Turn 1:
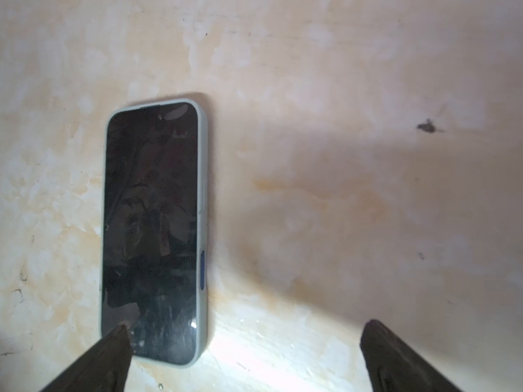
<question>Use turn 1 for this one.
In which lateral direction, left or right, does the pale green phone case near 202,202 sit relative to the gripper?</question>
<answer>left</answer>
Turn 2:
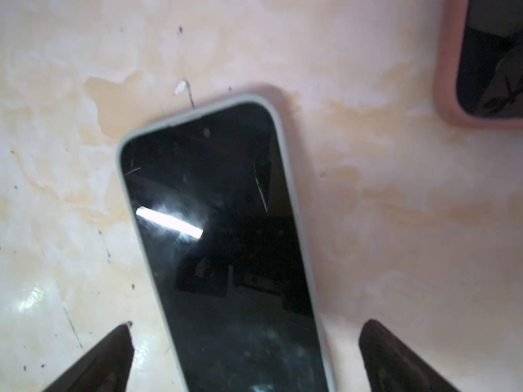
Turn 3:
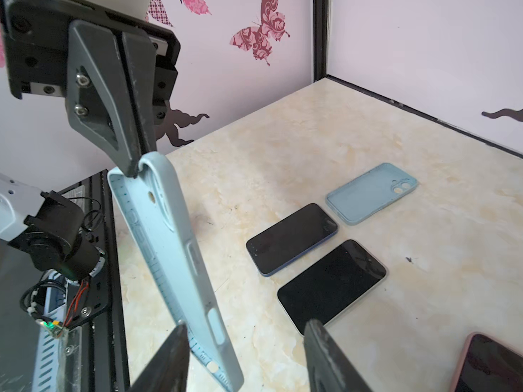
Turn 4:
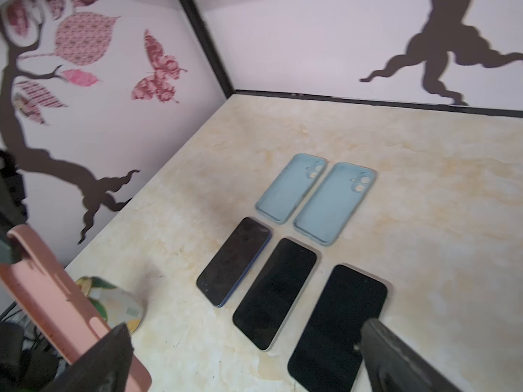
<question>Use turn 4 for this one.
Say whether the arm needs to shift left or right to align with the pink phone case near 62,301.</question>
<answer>left</answer>
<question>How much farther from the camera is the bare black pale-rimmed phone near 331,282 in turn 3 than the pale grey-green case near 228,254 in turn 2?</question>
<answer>23.1 cm</answer>
